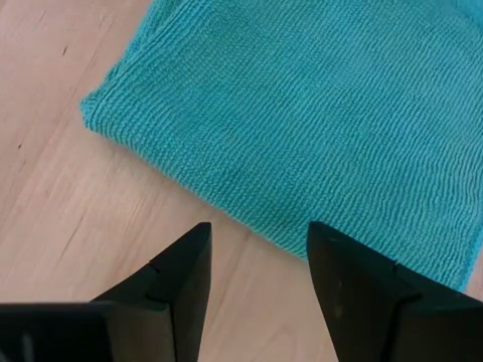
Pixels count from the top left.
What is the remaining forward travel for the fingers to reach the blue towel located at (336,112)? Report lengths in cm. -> 4.5
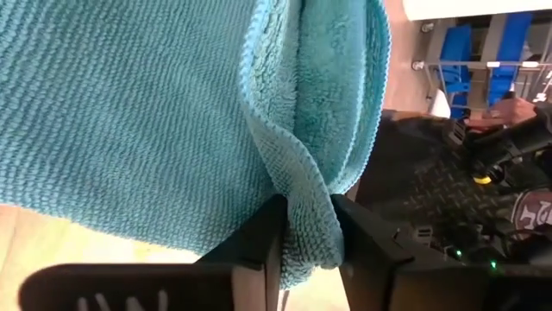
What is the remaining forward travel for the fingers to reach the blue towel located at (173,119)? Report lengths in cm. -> 1.4
